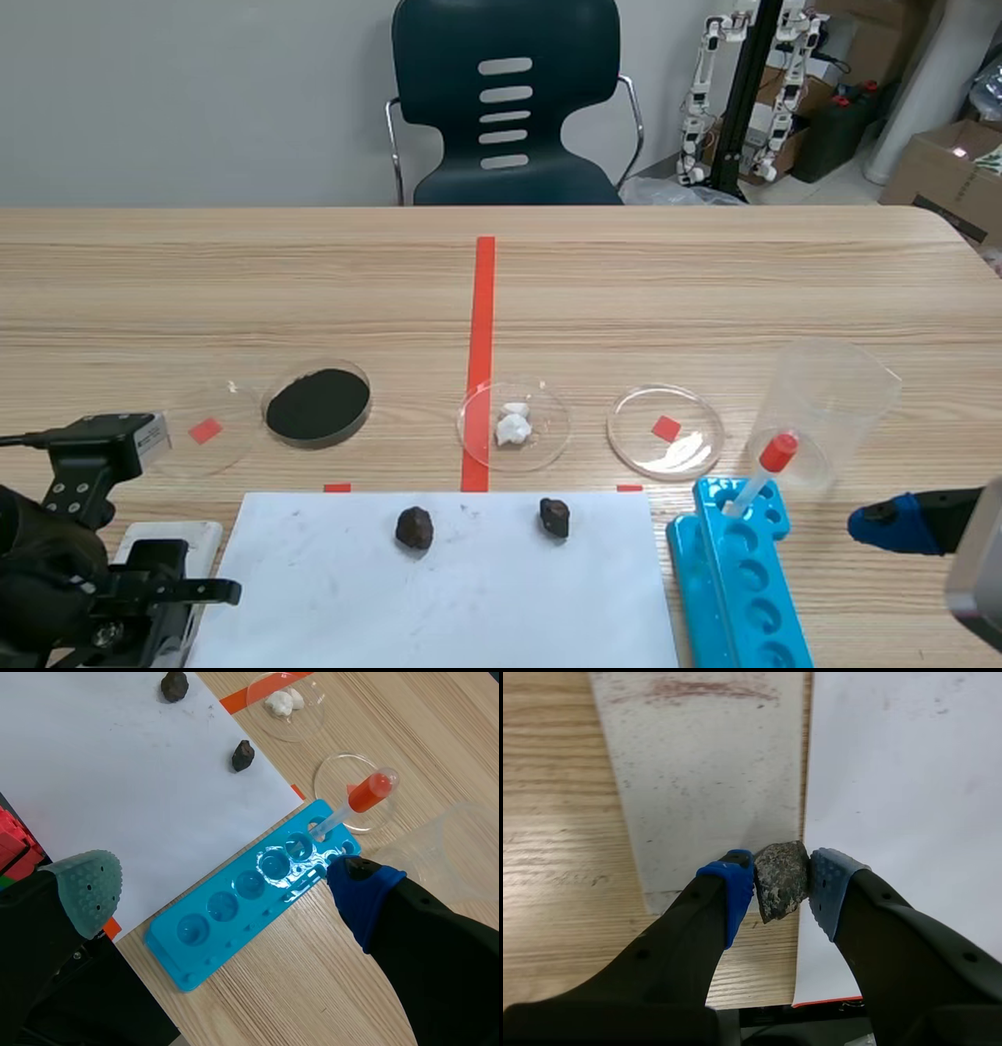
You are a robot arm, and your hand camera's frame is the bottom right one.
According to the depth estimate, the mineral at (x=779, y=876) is 13cm from the camera.
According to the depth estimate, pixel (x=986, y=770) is 12cm from the camera.
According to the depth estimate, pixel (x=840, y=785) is 12cm from the camera.
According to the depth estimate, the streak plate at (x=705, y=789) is 10cm from the camera.
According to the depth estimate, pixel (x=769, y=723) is 9cm from the camera.
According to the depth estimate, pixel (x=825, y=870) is 12cm from the camera.
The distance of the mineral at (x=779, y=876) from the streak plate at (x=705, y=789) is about 5cm.
